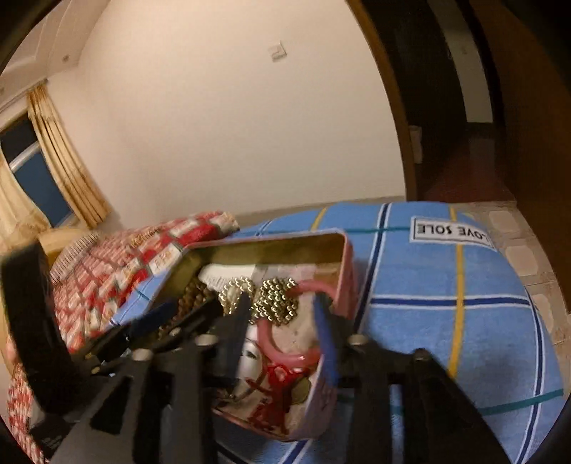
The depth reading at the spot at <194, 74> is 94 cm.
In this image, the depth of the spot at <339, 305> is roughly 12 cm.
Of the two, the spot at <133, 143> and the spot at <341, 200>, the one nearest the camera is the spot at <341, 200>.
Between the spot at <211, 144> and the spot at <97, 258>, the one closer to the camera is the spot at <97, 258>.
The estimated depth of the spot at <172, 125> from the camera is 125 cm.
